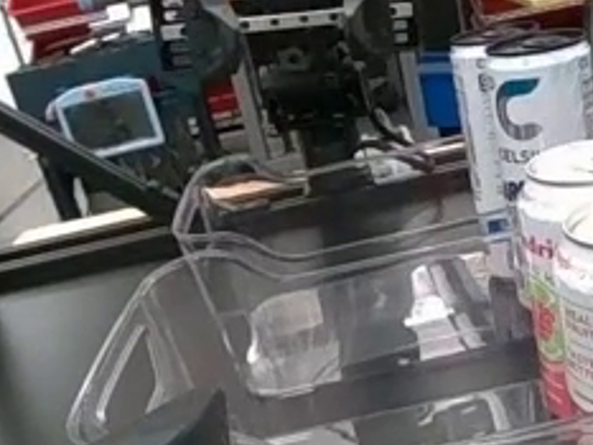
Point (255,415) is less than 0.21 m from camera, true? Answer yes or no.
No.

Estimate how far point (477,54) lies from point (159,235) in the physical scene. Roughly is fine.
0.38 m.

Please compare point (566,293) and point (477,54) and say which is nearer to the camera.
Point (566,293).

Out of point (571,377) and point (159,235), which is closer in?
Point (571,377).

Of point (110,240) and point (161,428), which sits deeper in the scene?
Point (110,240).

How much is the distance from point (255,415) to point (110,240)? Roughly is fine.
0.37 m.

